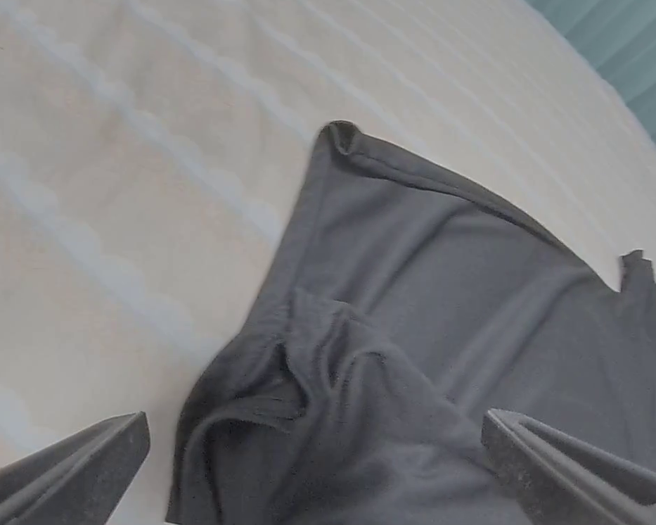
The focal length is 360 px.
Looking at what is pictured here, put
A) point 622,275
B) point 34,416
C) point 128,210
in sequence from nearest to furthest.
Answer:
point 34,416, point 128,210, point 622,275

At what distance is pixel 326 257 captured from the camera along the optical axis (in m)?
0.209

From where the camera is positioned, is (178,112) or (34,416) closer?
(34,416)

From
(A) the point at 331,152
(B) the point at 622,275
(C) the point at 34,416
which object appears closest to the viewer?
(C) the point at 34,416

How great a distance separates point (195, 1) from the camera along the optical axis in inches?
9.70

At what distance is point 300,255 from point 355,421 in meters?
0.092

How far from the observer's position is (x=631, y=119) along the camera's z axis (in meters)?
0.939

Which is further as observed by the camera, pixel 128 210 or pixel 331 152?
pixel 331 152

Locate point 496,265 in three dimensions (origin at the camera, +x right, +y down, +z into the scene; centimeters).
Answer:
(13.1, 0.3, 27.1)

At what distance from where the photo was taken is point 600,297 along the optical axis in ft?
1.115

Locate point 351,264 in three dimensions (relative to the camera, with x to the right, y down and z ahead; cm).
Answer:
(1.4, 0.1, 21.3)

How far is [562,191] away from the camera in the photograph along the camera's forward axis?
15.77 inches

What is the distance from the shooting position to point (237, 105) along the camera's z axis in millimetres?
224

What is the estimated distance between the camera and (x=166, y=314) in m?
0.159

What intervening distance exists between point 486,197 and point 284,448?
0.823ft

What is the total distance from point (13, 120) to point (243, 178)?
0.451 feet

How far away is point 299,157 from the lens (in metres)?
0.230

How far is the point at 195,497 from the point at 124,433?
2.91 inches

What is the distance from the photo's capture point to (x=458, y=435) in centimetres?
18.7

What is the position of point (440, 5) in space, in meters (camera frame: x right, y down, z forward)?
(0.181, -0.400, 0.484)

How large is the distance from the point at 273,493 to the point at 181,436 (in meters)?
0.047

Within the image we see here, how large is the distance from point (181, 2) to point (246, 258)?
22.6 cm

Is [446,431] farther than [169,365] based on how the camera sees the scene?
Yes
